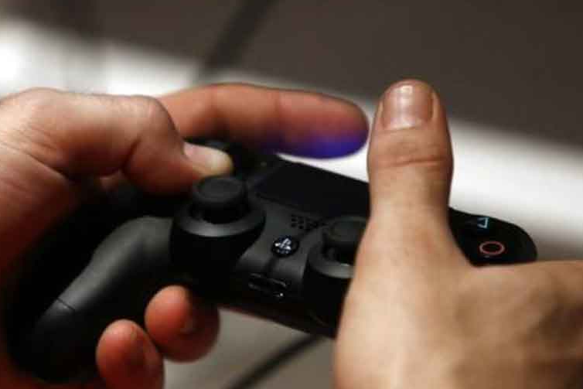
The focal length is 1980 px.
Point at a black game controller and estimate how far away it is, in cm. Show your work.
Location: (212, 253)
Edges: (14, 297), (520, 230)
Span in pixels = sqrt((520 - 14)^2 + (297 - 230)^2) = 510 px
Actual span ≈ 15.4 cm
Depth = focal length * actual span / span in pixels = 1980 * 15.4 / 510 = 59.8 cm
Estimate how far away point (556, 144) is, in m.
0.698
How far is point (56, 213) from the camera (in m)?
0.630
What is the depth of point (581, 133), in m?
0.691
